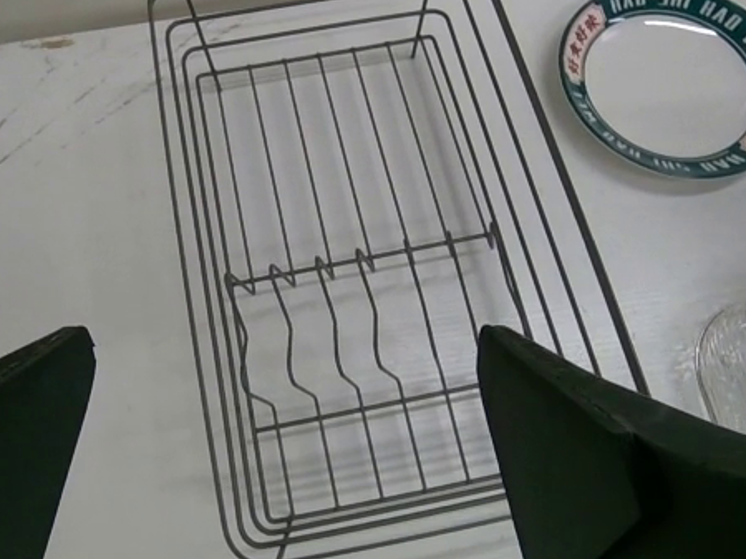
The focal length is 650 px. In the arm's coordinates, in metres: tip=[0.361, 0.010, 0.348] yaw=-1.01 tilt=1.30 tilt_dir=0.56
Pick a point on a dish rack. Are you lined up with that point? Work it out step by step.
Dish rack: at (375, 203)
Spot straight below the gripper: (306, 480)
Error right in the image ≈ 0.059 m
Error up in the image ≈ 0.212 m
Image right, in the arm's axes = (cos(yaw), sin(yaw)) = (cos(-1.01), sin(-1.01)) = (0.532, -0.847)
Image up, in the arm's axes = (-sin(yaw), cos(yaw)) = (0.847, 0.532)
Move = error right × image right + error up × image up = 0.059 × (0.532, -0.847) + 0.212 × (0.847, 0.532) = (0.211, 0.063) m
Goal = tip + move = (0.361, 0.010) + (0.211, 0.063) = (0.572, 0.073) m
Distance to move = √(0.211² + 0.063²) = 0.220 m
Lined up (within 0.02 m)? 0.220 ≥ 0.02, so no
